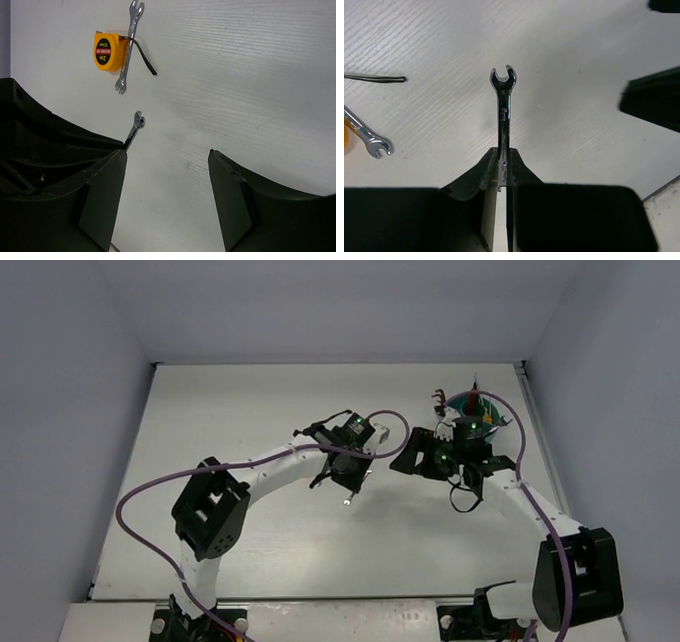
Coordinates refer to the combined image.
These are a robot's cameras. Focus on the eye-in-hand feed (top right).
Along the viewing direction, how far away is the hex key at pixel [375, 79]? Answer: 16.9 cm
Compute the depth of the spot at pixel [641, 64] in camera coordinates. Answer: 21.0 cm
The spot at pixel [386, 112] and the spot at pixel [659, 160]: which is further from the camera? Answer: the spot at pixel [659, 160]
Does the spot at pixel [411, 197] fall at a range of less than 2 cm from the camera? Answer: no
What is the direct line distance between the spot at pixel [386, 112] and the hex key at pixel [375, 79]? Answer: 3.1 cm
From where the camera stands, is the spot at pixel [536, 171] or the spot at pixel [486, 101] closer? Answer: the spot at pixel [486, 101]
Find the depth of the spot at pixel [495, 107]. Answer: 20.0 cm
